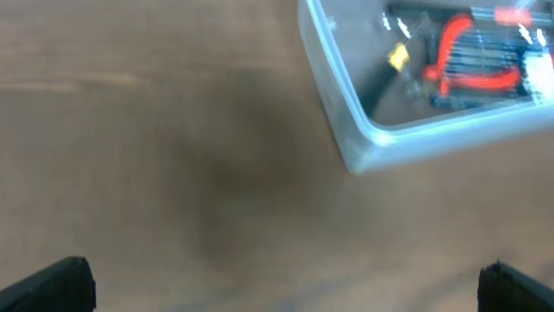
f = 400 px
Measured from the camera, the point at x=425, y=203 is 12.7 in away.
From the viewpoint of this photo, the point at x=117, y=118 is 13.5 in away.
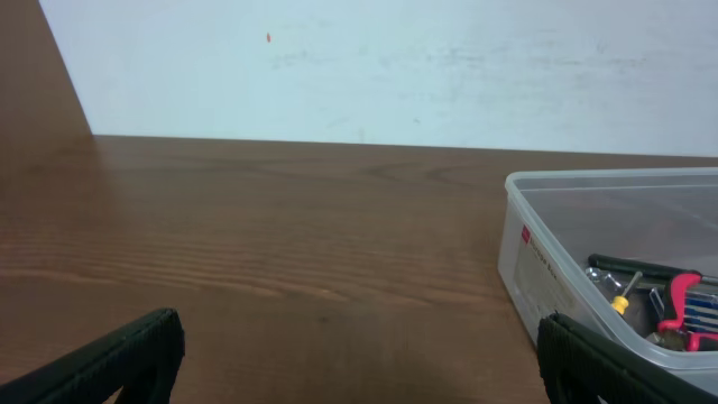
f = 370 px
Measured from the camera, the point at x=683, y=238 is 13.7 in away.
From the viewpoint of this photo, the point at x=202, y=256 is 14.9 in away.
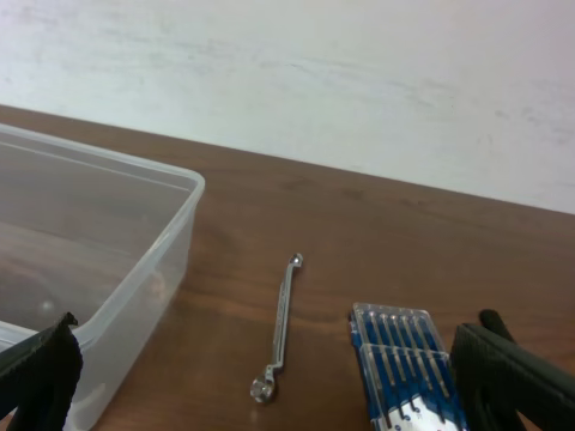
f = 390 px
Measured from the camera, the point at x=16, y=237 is 13.8 in away.
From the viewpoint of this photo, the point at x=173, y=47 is 20.7 in away.
